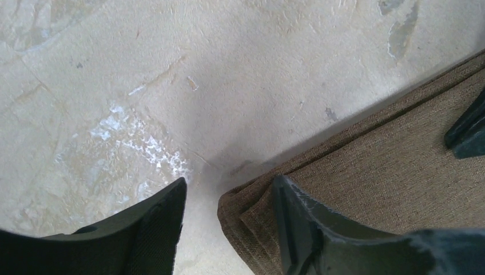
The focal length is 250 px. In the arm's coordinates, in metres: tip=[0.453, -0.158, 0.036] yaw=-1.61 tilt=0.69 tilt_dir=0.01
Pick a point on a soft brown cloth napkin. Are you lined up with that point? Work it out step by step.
Soft brown cloth napkin: at (382, 172)
Spot straight below the gripper: (235, 172)
Error right in the image ≈ 0.098 m
Error up in the image ≈ 0.002 m
Image right, in the arm's axes = (cos(yaw), sin(yaw)) = (cos(-1.61), sin(-1.61)) = (-0.039, -0.999)
Image up, in the arm's axes = (-sin(yaw), cos(yaw)) = (0.999, -0.039)
Move = error right · image right + error up · image up = 0.098 · (-0.039, -0.999) + 0.002 · (0.999, -0.039) = (-0.002, -0.098) m
Goal = tip + move = (0.453, -0.158) + (-0.002, -0.098) = (0.451, -0.256) m
Distance to move = √((-0.002)² + (-0.098)²) = 0.098 m
Lined up (within 0.02 m)? 0.098 ≥ 0.02, so no
